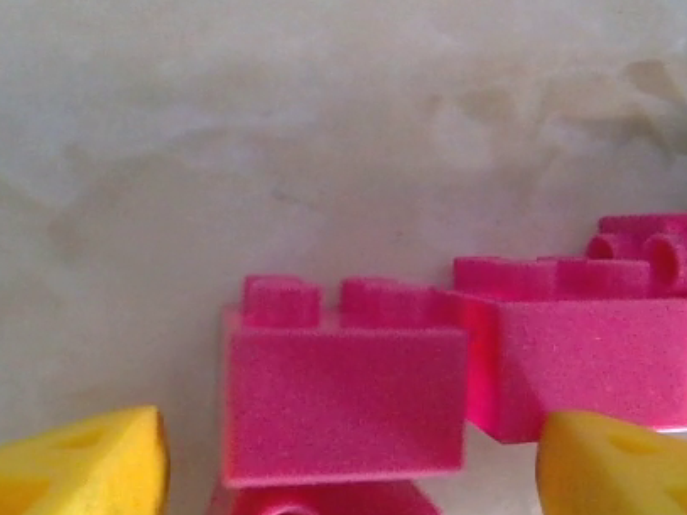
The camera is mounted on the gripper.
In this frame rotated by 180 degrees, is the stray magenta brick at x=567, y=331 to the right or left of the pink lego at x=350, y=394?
left
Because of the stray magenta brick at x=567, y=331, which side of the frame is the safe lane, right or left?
left
